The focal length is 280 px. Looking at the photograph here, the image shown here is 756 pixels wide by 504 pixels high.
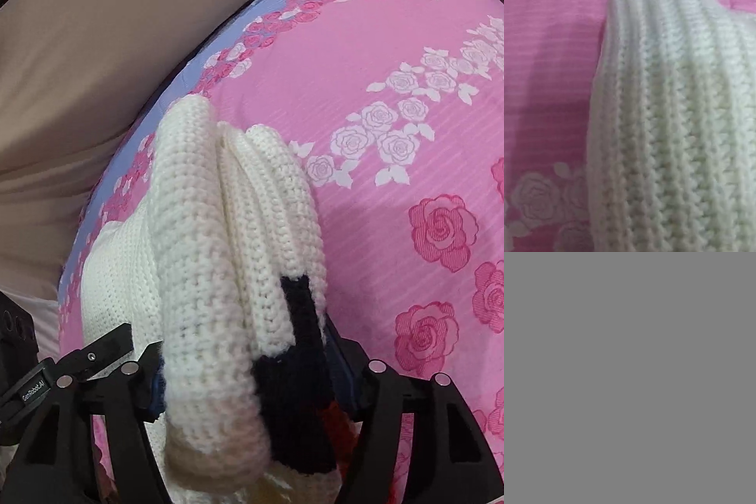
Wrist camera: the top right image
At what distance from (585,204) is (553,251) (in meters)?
0.028

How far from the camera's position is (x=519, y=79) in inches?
5.92

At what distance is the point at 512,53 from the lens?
0.511 ft

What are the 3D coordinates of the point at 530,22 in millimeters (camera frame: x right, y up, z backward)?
(-67, 65, -164)

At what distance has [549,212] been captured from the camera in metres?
0.129

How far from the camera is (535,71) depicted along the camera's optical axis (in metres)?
0.153

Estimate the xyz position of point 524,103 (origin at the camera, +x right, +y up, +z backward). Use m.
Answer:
(-0.058, 0.013, -0.146)

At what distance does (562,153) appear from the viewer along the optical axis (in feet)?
0.456

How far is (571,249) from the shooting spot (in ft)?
0.405

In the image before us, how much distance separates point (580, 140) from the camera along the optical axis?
0.142 m

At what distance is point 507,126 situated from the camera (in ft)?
0.462

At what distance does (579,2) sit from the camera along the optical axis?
172 millimetres

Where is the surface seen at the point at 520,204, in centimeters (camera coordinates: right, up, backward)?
(-5.6, -3.5, -12.8)
